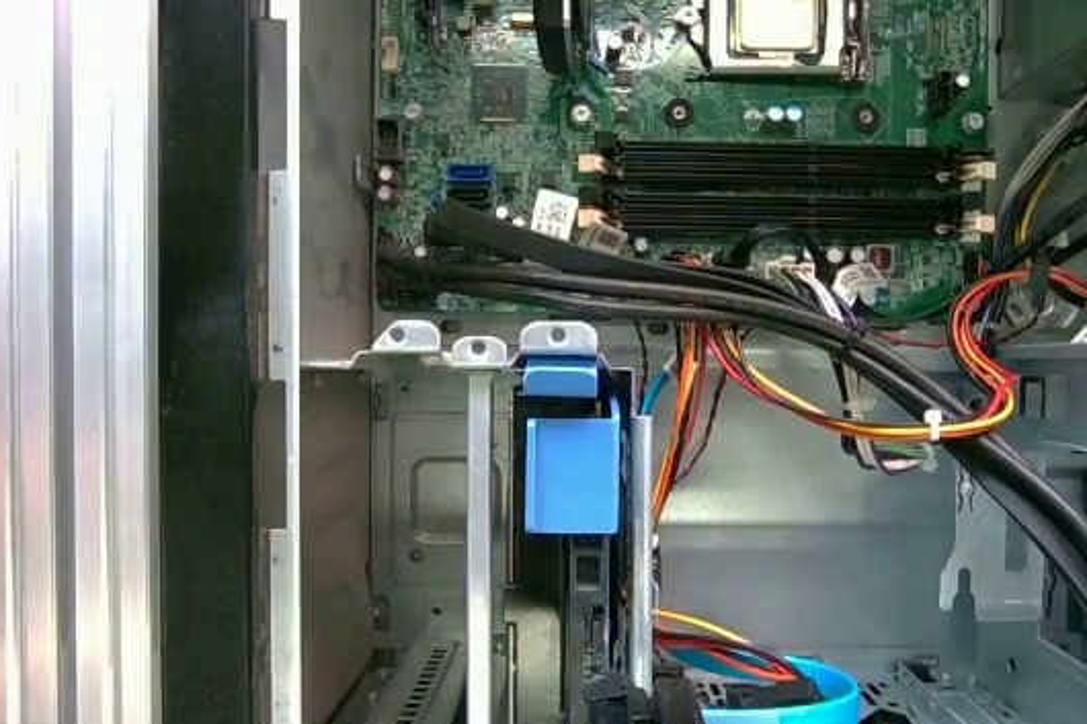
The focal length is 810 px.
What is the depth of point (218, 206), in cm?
16.5
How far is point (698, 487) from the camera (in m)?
0.347
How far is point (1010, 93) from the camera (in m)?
0.334
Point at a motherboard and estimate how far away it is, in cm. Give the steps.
Position in the image: (647, 70)
Edge pixels: (378, 101), (987, 101)
Span in the image = 987 - 378 = 609 px
Real span ≈ 24.7 cm
Depth = focal length × real span / span in the image = 810 × 24.7 / 609 = 32.9 cm
